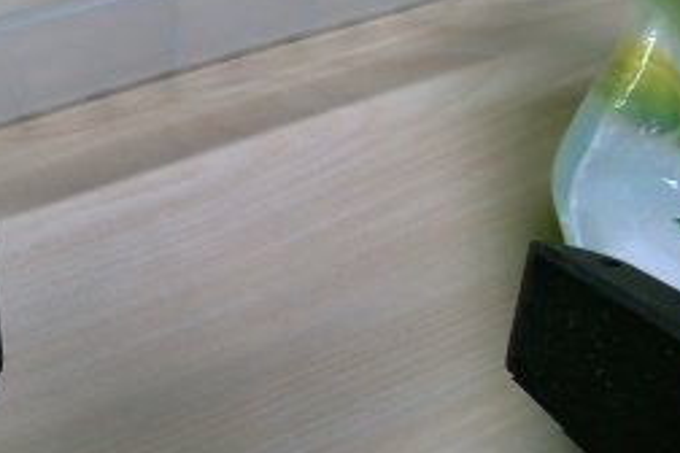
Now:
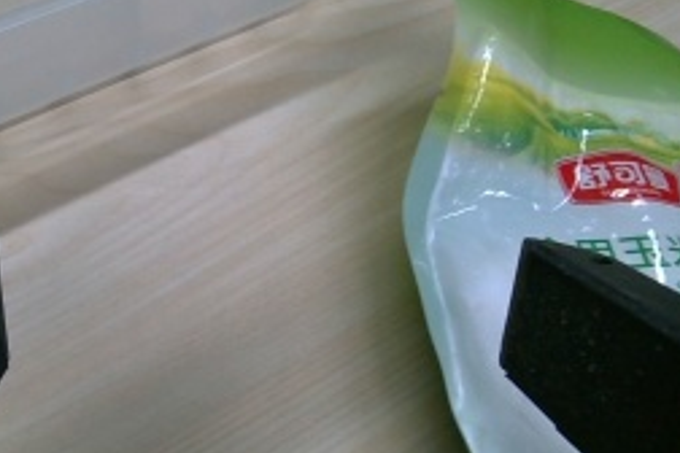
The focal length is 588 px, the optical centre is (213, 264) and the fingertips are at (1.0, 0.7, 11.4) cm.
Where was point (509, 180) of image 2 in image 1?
[653, 160]
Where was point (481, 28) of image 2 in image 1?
[651, 11]
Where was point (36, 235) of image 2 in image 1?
[207, 165]
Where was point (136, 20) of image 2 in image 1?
out of view
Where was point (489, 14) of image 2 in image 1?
[657, 2]
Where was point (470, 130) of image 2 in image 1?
[626, 107]
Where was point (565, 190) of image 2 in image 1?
out of view
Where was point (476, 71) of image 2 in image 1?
[639, 51]
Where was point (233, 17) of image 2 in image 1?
out of view
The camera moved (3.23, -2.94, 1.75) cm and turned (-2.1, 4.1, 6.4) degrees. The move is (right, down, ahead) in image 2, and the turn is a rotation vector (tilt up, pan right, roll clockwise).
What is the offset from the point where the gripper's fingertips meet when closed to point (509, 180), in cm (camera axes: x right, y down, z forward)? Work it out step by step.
Same point in image 1: (653, 160)
Lens distortion: small
Without the rotation = (653, 160) rotated by (2.1, -4.1, -6.4) degrees = (579, 99)
Shift in y = 99 - 180 = -81 px
Pixels from centre = 99 - 264 = -165 px
Depth = (focal length * move down - pixels from centre * move ahead) / shift = (588 * (-2.94) - (-165) * 1.75) / (-81) = (-1728.72 - (-288.75)) / (-81) = -1439.97 / (-81) = 17.8 cm
Right of the camera = (x - centre x) * depth / focal length = (509 - 213) * 17.8 / 588 = 9.0 cm
Down from the camera = (y - centre y) * depth / focal length = (180 - 264) * 17.8 / 588 = -2.5 cm
From the fingertips = (right, down, depth) - fingertips = (9.0, -2.5, 17.8) - (1.0, 0.7, 11.4) = (8.0, -3.2, 6.4) cm
Between the fingers? no
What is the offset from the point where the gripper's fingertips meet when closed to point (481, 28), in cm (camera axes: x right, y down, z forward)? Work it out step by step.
Same point in image 1: (651, 11)
Lens distortion: small
Without the rotation = (651, 11) rotated by (2.1, -4.1, -6.4) degrees = (565, -46)
Shift in x = 565 - 481 = 84 px
Pixels from centre = 565 - 213 = 352 px
Depth = (focal length * move right - pixels from centre * move ahead) / shift = (588 * 3.23 - 352 * 1.75) / 84 = (1899.24 - 616) / 84 = 1283.24 / 84 = 15.3 cm
Right of the camera = (x - centre x) * depth / focal length = (481 - 213) * 15.3 / 588 = 7.0 cm
Down from the camera = (y - centre y) * depth / focal length = (28 - 264) * 15.3 / 588 = -6.1 cm
From the fingertips = (right, down, depth) - fingertips = (7.0, -6.1, 15.3) - (1.0, 0.7, 11.4) = (6.0, -6.8, 3.9) cm
Between the fingers? no
